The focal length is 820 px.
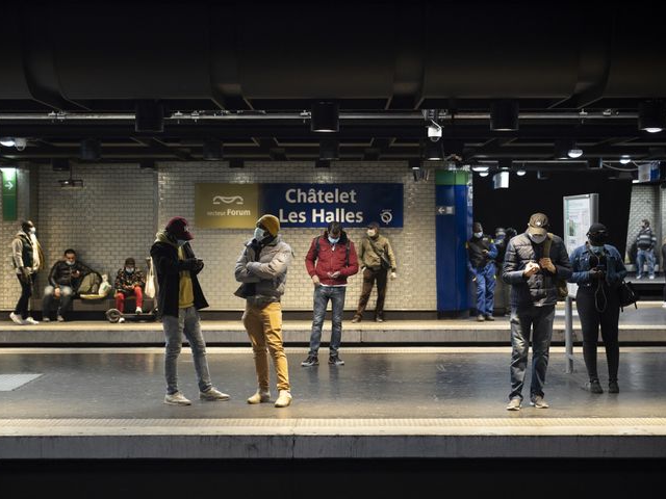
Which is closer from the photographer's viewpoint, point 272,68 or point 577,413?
point 272,68

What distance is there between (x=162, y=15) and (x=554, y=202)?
21.0 metres

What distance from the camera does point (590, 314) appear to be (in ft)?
27.6

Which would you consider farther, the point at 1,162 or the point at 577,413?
the point at 1,162

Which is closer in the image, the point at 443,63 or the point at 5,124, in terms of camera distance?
the point at 443,63

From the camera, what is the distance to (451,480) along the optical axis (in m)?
6.61

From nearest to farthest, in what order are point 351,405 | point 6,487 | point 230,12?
point 230,12 → point 6,487 → point 351,405

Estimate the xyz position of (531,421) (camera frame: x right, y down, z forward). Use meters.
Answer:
(1.70, 1.48, 7.00)

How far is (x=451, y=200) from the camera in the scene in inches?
635

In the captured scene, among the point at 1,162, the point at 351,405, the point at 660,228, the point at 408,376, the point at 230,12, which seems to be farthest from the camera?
the point at 660,228

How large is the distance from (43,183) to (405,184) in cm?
725

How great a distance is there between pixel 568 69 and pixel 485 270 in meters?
10.5

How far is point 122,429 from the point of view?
6.74 meters

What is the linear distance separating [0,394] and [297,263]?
7.88 m

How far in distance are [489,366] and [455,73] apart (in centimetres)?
597

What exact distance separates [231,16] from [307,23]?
50cm

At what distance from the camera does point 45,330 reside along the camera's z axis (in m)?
13.6

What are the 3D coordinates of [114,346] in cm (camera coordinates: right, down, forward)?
(-359, 160, 1352)

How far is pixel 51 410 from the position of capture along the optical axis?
785 cm

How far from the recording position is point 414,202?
53.1 ft

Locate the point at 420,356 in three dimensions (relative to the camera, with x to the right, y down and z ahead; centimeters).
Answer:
(126, 153, 1173)

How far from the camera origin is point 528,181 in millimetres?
24716

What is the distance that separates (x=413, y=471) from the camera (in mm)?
6663
